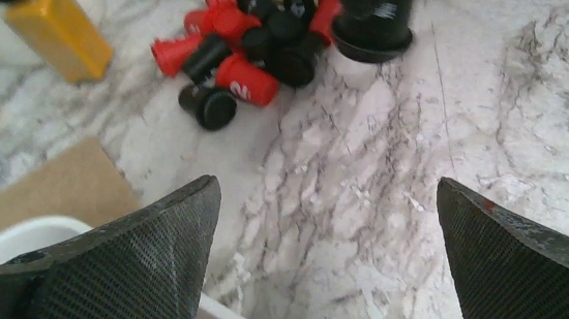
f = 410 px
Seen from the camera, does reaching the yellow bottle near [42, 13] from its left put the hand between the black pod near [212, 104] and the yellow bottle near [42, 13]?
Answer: No
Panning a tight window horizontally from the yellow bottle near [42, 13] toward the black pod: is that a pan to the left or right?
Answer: Right
